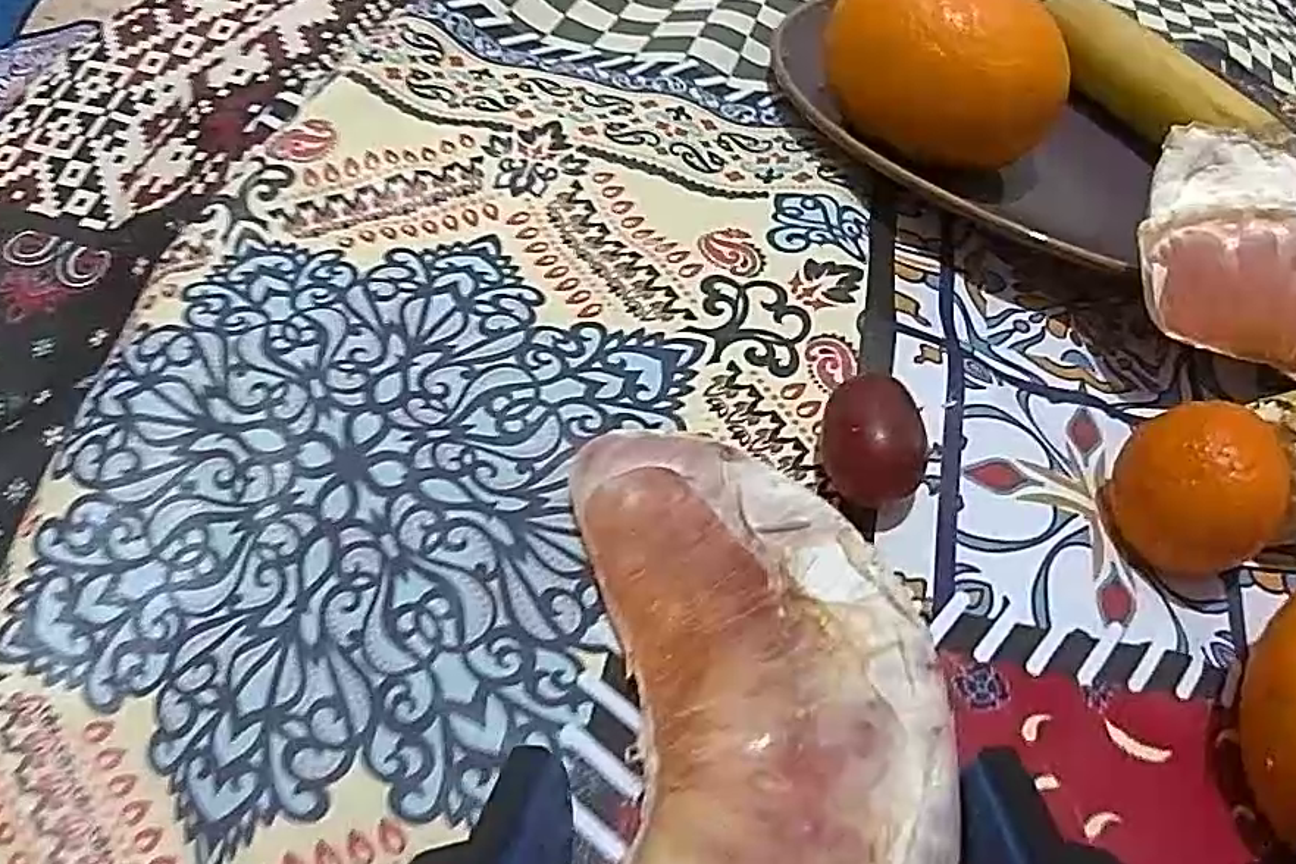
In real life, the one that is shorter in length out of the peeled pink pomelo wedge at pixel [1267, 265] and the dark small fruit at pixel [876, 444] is the dark small fruit.
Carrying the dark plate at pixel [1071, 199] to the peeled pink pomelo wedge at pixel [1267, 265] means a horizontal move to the right in the frame.
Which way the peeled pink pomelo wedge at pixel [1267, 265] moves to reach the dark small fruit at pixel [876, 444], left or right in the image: left.
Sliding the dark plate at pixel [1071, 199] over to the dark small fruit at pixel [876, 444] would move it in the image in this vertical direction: down.
